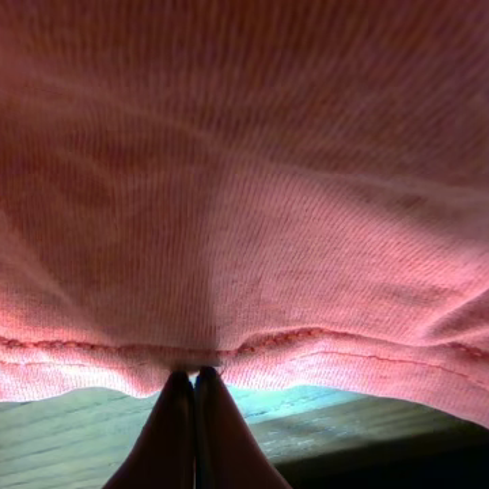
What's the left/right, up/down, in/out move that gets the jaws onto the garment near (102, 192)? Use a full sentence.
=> Expressed in the hand's own frame, the displacement to the garment is 0.013 m to the left, 0.051 m up and 0.009 m back.
